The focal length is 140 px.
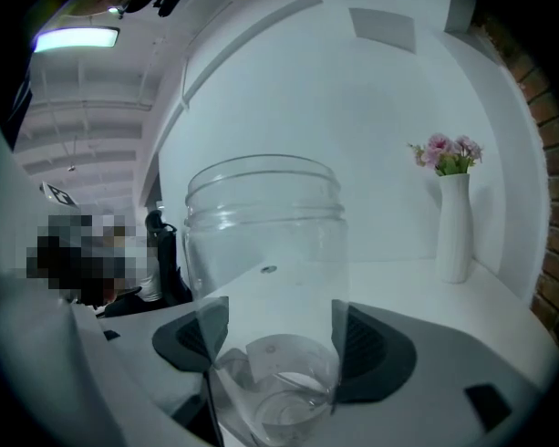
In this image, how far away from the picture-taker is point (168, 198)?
1.322 metres

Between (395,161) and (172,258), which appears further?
(172,258)

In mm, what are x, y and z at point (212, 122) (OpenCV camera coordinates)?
(-409, -625, 698)

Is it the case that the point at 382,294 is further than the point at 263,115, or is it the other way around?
the point at 263,115

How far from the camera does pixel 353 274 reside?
1.240 ft

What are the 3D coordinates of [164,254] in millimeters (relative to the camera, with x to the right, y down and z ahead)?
(-863, 222, 842)

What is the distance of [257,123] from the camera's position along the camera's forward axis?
53.7 cm

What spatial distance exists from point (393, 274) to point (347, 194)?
0.899ft

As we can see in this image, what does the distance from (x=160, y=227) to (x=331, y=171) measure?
4.168 feet

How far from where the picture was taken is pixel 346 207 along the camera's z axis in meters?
0.424

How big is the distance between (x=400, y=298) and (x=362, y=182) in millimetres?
334

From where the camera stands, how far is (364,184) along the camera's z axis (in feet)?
1.250

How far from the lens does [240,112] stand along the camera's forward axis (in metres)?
0.577

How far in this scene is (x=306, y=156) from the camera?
459mm

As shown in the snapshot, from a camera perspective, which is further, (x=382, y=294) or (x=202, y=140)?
(x=202, y=140)

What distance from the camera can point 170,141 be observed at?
113.5 cm

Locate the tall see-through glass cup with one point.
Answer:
(266, 259)

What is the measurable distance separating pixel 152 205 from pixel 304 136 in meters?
4.787
